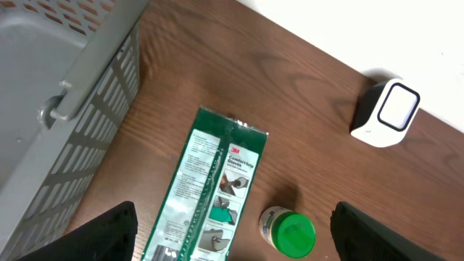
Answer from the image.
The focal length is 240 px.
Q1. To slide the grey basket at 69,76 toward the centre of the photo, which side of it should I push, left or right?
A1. Left.

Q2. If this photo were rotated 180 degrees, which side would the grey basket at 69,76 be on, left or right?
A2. Right.

